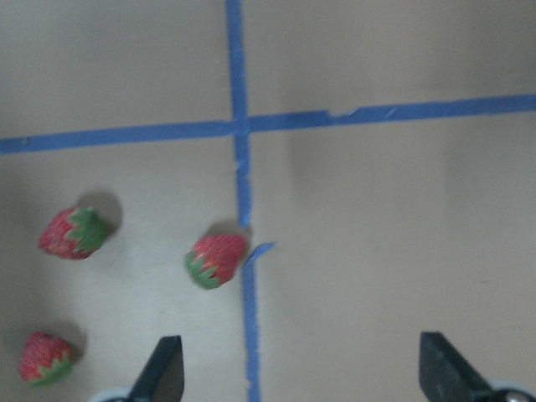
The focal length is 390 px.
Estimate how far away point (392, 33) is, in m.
0.25
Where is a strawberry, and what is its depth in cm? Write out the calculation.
Pixel: (77, 232)
Edge pixels: (59, 256), (93, 209)
Span in the image = sqrt((93 - 59)**2 + (256 - 209)**2) = 58 px
True span ~ 4.3 cm
Distance from the camera = focal length * true span / span in the image = 390 * 4.3 / 58 = 28.9 cm
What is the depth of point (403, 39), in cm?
25.2
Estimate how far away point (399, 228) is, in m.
0.27
